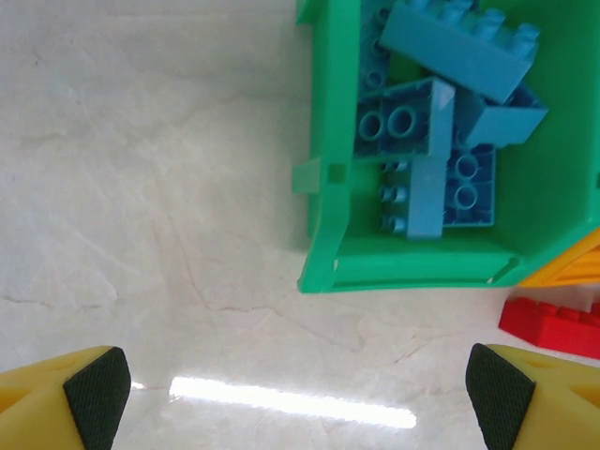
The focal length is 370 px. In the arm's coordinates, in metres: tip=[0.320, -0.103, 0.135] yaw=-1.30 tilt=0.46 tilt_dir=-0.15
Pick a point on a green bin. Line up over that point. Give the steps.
Green bin: at (329, 141)
Going straight down, the gripper lands at: (255, 281)
Gap right in the picture ≈ 0.020 m
Gap up in the picture ≈ 0.064 m
Picture right, in the arm's axes = (cos(yaw), sin(yaw)) = (cos(-1.30), sin(-1.30)) = (0.267, -0.964)
Picture up, in the arm's axes = (-sin(yaw), cos(yaw)) = (0.964, 0.267)
Move = gap right · picture right + gap up · picture up = 0.020 · (0.267, -0.964) + 0.064 · (0.964, 0.267) = (0.067, -0.002) m
Target = tip + move = (0.320, -0.103) + (0.067, -0.002) = (0.387, -0.105) m
Length of the move = √(0.067² + (-0.002)²) = 0.067 m
Lined up to begin with (within 0.02 m)? 0.067 ≥ 0.02, so no
